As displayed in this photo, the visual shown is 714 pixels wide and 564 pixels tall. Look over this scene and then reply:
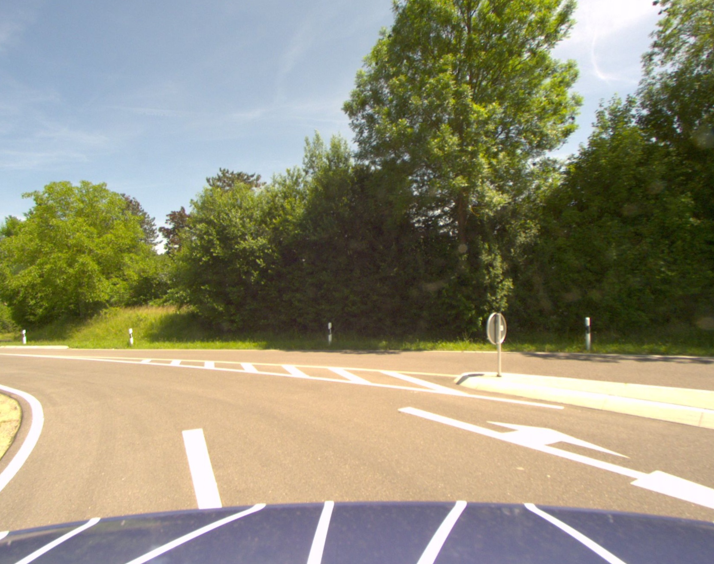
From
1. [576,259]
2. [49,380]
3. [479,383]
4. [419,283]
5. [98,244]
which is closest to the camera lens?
[479,383]

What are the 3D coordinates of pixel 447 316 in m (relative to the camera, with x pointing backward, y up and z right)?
(-16.90, -1.49, 3.78)

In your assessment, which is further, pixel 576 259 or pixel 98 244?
pixel 98 244

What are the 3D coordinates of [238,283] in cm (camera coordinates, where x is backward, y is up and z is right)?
(-2268, -13, -712)

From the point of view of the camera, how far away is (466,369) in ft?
33.0

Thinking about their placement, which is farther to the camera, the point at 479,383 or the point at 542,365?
the point at 542,365

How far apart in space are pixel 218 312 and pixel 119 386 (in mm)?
11956

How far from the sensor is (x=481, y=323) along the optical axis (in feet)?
51.1

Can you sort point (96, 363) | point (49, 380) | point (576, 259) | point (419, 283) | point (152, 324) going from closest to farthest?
1. point (49, 380)
2. point (96, 363)
3. point (576, 259)
4. point (419, 283)
5. point (152, 324)

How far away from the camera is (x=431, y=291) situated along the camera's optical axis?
17.4 metres

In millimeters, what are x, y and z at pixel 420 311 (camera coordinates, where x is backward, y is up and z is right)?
(-18077, -1378, 2828)

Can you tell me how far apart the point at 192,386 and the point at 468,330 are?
10.9 m

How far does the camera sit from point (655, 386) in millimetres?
8068

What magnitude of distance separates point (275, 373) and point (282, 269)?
10647 millimetres

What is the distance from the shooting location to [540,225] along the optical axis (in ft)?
52.8

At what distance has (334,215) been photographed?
1866cm

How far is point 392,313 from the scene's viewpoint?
18291 mm

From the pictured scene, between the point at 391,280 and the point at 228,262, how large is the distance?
8.78 metres

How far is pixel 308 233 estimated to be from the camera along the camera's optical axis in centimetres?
1823

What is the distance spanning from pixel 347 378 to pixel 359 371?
843 mm

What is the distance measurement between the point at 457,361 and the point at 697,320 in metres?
8.42

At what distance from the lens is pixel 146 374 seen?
10242mm

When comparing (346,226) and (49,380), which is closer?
(49,380)
